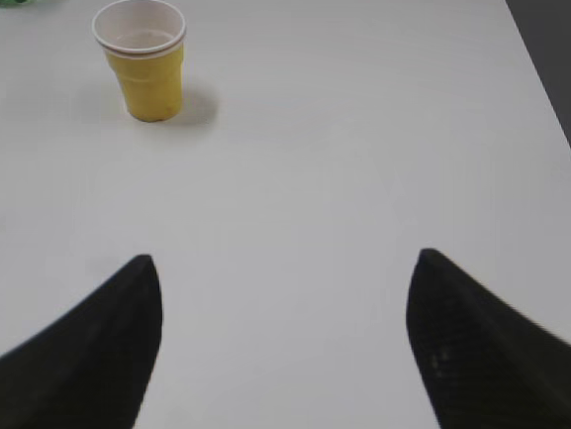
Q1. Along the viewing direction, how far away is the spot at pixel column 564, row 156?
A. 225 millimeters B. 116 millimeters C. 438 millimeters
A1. C. 438 millimeters

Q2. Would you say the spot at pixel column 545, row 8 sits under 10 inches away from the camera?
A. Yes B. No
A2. B. No

